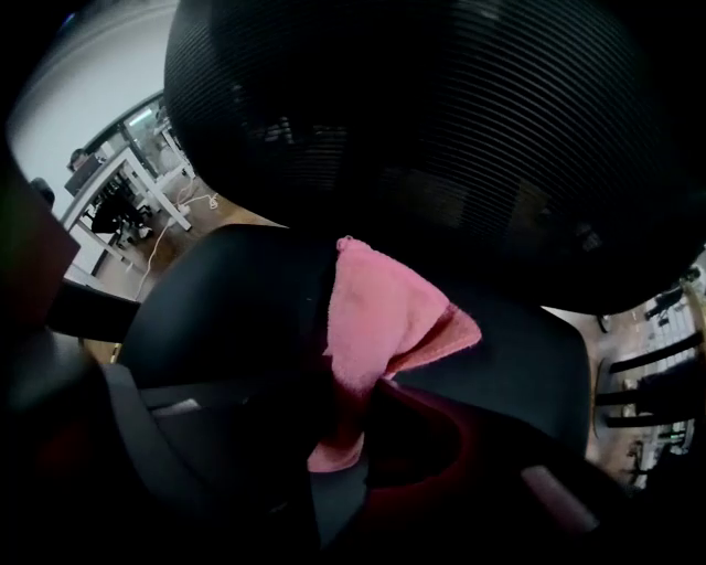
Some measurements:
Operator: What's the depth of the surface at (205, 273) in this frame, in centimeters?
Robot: about 13.1 cm
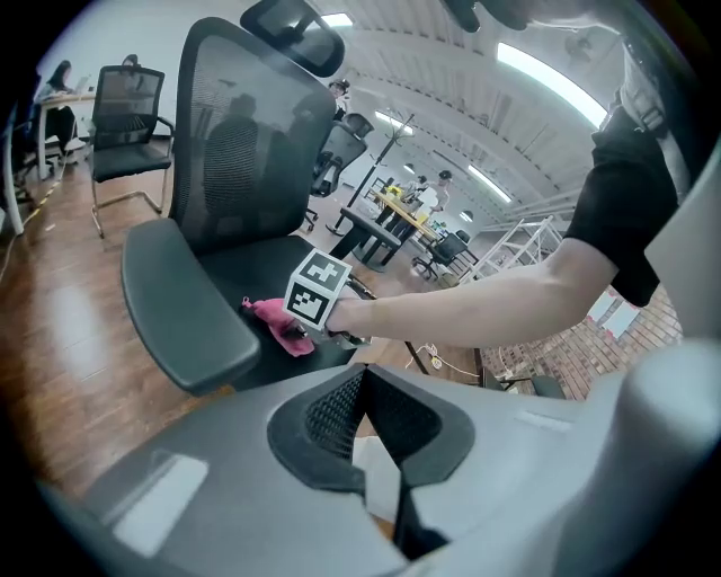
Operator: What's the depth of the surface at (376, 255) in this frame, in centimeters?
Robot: about 223.2 cm
